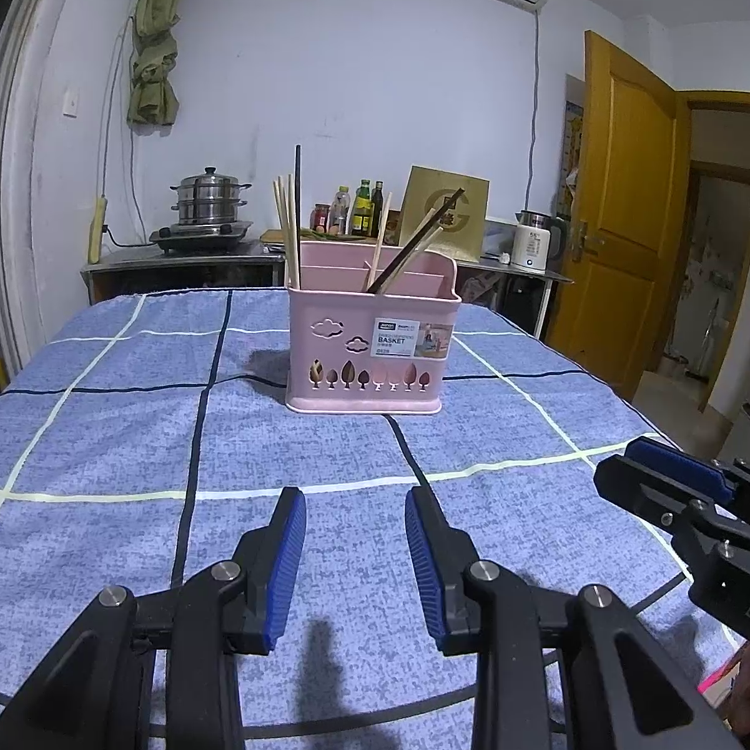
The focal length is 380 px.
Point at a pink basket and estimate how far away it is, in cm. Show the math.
Position in the image: (381, 348)
Edge pixels: (290, 326), (452, 329)
Size in pixels = √((452 - 290)² + (329 - 326)²) = 162 px
Physical size ≈ 13.9 cm
Depth = focal length · physical size / size in pixels = 380 · 13.9 / 162 = 32.6 cm
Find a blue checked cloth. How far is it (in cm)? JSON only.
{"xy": [62, 498], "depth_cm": 20.6}
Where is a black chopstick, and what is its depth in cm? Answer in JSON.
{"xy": [426, 230], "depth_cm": 27.3}
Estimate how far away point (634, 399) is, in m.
2.155
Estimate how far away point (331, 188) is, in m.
1.501
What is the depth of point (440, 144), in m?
1.436
